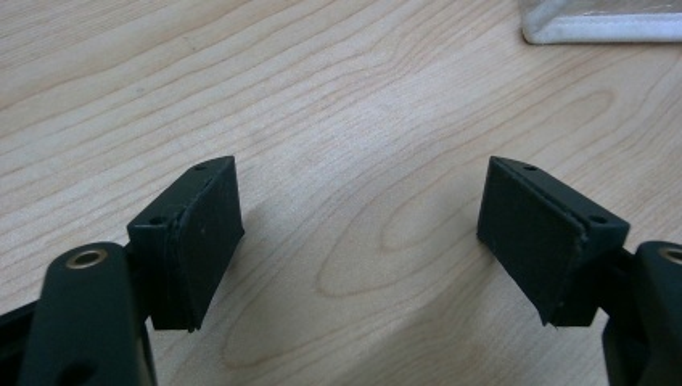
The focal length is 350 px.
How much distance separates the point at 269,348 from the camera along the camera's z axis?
9.1cm

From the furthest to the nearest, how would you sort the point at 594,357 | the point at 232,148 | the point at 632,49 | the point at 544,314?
1. the point at 632,49
2. the point at 232,148
3. the point at 594,357
4. the point at 544,314

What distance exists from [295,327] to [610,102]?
0.135 meters

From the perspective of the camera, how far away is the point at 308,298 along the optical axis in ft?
0.317

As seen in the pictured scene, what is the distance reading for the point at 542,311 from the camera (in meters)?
0.067

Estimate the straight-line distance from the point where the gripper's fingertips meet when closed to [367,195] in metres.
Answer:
0.007

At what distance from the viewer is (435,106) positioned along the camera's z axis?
0.124m

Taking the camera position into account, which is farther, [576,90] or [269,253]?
[576,90]

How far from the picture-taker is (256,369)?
89mm

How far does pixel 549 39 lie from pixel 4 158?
19.6 centimetres

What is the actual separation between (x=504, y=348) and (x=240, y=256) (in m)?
0.076

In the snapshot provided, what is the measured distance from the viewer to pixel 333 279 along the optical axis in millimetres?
99

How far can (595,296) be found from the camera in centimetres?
6.1

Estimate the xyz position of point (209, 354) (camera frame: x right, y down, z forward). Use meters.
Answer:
(-0.034, 0.042, 0.090)

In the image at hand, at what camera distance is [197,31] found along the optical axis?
13.5cm

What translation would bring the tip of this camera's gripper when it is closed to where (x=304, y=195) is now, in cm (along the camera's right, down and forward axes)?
(-1.6, 0.5, 0.1)

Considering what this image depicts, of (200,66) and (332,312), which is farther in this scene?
(200,66)

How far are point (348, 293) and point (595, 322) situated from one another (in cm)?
6.6

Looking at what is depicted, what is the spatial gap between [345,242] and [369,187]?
1.9 cm

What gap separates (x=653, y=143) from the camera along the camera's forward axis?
120mm

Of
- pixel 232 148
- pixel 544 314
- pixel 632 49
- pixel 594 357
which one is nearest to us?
pixel 544 314

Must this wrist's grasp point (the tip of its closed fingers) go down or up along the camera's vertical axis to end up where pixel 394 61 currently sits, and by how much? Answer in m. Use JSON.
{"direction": "up", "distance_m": 0.045}

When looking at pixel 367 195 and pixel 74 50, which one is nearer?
pixel 367 195

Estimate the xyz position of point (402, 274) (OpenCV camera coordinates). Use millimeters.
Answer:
(18, 23, 100)

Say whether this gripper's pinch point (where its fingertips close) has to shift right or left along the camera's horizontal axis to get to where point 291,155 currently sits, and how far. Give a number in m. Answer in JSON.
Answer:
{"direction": "left", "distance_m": 0.021}

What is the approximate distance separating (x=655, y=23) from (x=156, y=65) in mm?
189

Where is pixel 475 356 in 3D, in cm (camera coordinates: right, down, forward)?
(3.5, 4.3, 9.1)
